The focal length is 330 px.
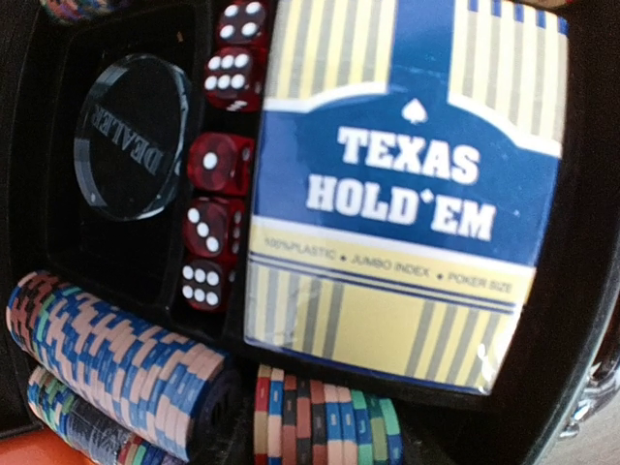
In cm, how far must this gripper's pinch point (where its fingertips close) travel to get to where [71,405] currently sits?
10.6

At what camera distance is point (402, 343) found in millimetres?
70

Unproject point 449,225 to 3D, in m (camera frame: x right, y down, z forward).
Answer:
(0.026, -0.003, 0.062)

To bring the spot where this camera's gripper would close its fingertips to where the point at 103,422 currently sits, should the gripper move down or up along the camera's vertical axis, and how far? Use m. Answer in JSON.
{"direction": "down", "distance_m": 0.017}

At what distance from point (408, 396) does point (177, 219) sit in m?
0.081

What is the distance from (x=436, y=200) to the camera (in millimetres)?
62

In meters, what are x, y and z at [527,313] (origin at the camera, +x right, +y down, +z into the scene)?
(0.046, 0.016, 0.061)

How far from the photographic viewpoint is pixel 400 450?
6.1cm

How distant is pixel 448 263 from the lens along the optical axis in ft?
0.210

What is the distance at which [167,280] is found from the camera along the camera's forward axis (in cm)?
9.1

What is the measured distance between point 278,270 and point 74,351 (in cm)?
7.4

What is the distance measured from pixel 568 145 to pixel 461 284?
0.038 meters

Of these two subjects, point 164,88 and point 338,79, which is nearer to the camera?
point 338,79

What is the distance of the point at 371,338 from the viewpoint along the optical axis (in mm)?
72

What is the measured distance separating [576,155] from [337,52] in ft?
0.183

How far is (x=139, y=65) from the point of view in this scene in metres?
0.092

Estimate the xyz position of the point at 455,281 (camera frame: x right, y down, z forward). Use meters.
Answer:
(0.029, 0.008, 0.064)

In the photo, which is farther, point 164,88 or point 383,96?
point 164,88

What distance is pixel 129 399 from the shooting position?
7.3cm

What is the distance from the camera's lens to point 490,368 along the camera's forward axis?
0.066 metres

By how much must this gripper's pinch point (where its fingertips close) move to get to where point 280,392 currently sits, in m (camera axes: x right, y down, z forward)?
(-0.011, -0.015, -0.019)

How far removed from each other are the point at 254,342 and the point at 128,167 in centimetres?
7.4

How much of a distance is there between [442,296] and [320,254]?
0.028 metres

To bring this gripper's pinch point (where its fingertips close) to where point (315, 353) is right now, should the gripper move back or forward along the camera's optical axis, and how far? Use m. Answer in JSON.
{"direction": "back", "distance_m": 0.017}

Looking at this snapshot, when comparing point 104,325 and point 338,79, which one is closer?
point 338,79
